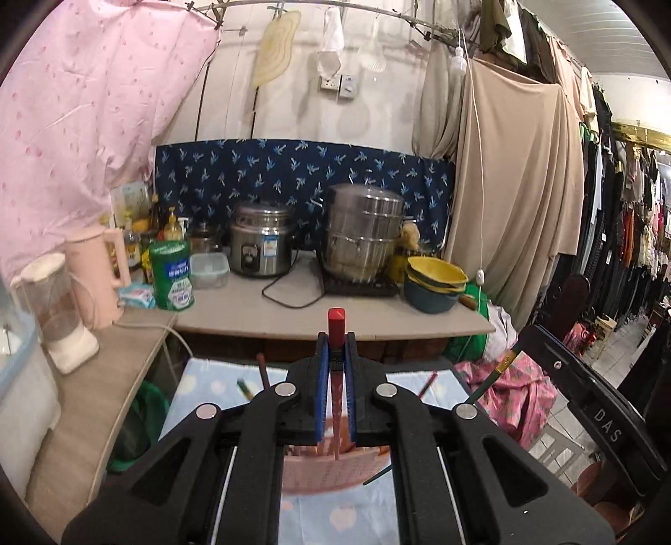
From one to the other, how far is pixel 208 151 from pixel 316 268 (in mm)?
715

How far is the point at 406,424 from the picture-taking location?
0.198 feet

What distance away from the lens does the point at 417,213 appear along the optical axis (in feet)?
3.760

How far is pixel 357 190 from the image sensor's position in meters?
0.800

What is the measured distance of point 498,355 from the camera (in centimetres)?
88.2

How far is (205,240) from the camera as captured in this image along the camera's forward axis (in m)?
0.961

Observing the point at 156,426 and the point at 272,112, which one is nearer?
the point at 156,426

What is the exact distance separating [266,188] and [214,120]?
45.2 centimetres

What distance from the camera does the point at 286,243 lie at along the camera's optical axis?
3.056ft

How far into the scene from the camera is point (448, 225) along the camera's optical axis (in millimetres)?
1143

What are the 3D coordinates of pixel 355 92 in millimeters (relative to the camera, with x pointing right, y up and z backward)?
(92, 857, -1017)

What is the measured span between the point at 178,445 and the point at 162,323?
645 millimetres

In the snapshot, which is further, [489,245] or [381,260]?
[489,245]

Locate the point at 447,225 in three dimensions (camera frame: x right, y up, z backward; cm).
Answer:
(53.2, 22.2, -114.3)

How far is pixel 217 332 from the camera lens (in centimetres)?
62.3

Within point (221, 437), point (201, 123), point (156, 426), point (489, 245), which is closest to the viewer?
point (221, 437)

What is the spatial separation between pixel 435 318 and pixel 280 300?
20.77 inches

